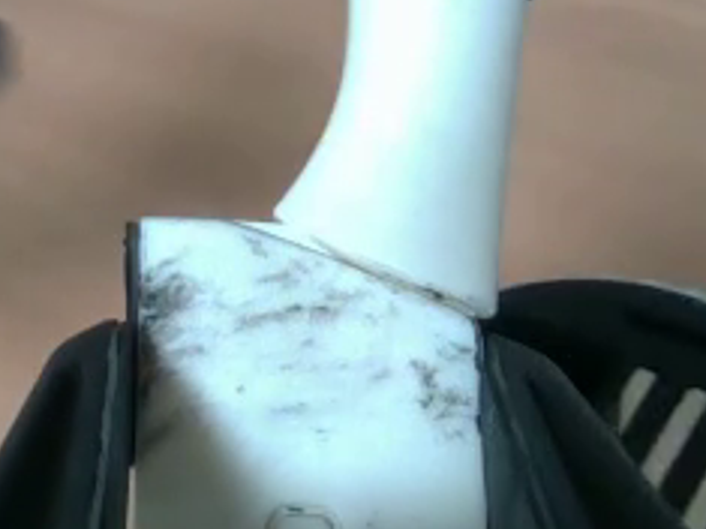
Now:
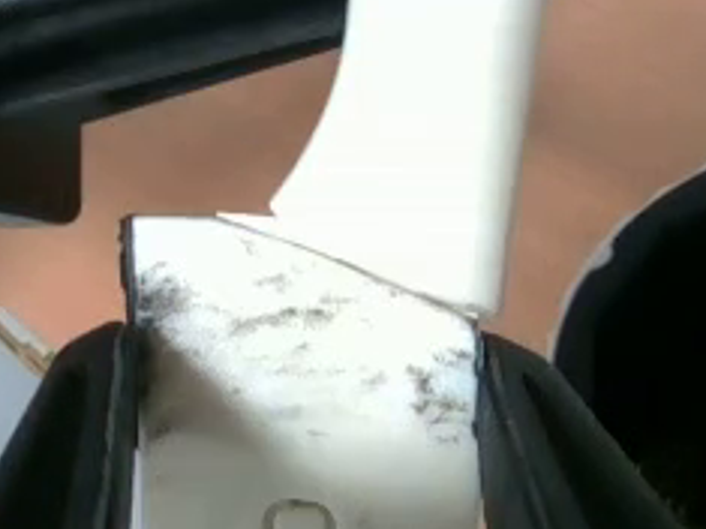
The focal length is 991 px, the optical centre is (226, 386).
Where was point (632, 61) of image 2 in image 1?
hidden
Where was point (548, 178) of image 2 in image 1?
hidden
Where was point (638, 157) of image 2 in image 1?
hidden
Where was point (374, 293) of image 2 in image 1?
moved
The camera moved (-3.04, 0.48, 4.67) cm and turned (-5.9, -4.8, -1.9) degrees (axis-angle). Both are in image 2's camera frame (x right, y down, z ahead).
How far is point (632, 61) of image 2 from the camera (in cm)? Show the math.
Match in image 1: hidden, so can't triangulate
Estimated depth ≈ 52.2 cm
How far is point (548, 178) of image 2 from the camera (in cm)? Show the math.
Match in image 1: hidden, so can't triangulate
Estimated depth ≈ 50.2 cm
